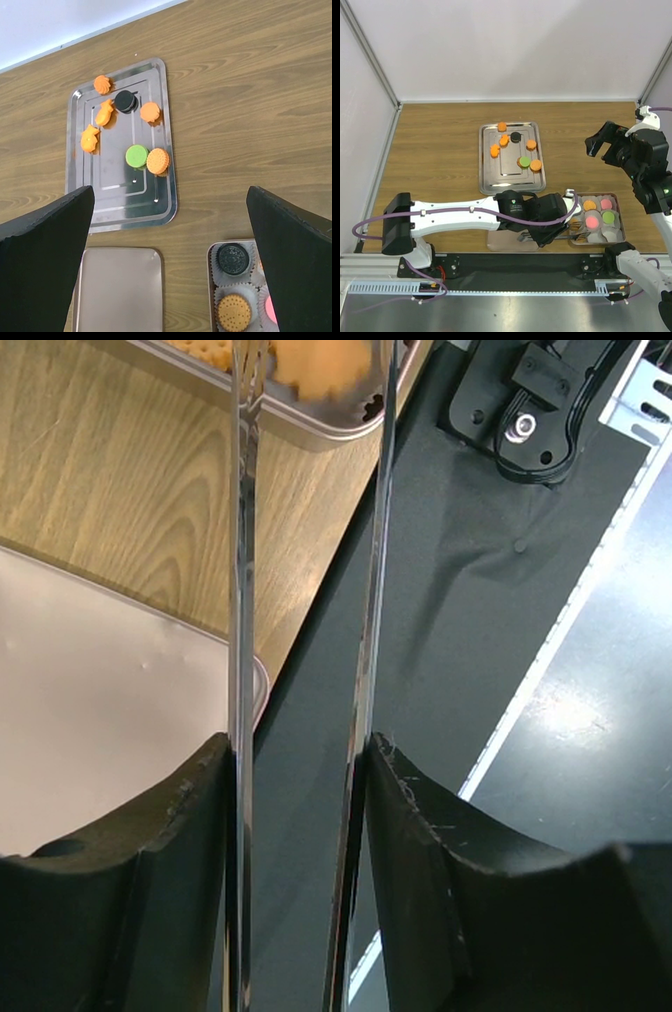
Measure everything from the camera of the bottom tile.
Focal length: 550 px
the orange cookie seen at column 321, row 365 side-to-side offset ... right 1.0 cm
